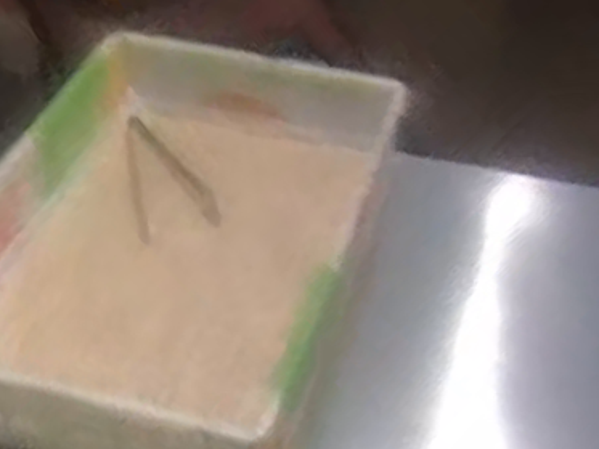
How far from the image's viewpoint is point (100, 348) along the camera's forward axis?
1104 millimetres

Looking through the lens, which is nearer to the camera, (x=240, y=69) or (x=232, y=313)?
(x=232, y=313)

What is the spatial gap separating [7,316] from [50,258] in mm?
93

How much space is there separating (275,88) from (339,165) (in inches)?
5.43

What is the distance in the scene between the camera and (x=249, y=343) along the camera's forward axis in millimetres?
1120

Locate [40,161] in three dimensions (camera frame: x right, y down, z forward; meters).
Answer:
(-0.321, -0.079, 1.274)

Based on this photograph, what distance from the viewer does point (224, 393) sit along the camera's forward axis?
1.065 m

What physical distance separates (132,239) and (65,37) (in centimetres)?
109.8

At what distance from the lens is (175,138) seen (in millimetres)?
1423

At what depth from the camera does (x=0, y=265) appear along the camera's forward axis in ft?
3.843

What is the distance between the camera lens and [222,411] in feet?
3.412

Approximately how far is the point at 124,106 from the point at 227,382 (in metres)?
0.542

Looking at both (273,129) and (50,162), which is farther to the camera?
(273,129)

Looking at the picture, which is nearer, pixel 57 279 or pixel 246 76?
pixel 57 279

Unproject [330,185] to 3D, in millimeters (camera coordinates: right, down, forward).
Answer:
(42, -54, 1383)

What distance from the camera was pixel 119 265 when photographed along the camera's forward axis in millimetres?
1199

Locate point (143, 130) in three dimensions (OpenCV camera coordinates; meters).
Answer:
(-0.223, -0.134, 1.464)

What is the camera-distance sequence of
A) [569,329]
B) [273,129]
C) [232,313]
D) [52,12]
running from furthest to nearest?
[52,12]
[273,129]
[569,329]
[232,313]

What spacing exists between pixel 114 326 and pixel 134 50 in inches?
17.69

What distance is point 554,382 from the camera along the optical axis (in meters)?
1.260

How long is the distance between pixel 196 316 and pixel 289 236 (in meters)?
0.178

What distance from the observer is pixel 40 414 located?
0.984m

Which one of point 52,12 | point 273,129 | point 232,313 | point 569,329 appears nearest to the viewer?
point 232,313
